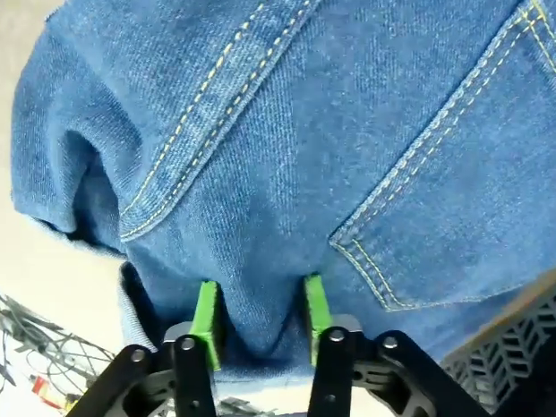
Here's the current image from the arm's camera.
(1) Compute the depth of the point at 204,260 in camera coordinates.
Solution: Around 11.7 centimetres.
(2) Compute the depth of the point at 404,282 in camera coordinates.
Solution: Around 13.6 centimetres.
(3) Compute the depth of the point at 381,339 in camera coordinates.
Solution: Around 9.7 centimetres.
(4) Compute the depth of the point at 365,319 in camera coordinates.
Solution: Around 15.5 centimetres.
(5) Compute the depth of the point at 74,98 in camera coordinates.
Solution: Around 8.7 centimetres.
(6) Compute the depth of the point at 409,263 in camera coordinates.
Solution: Around 12.8 centimetres.
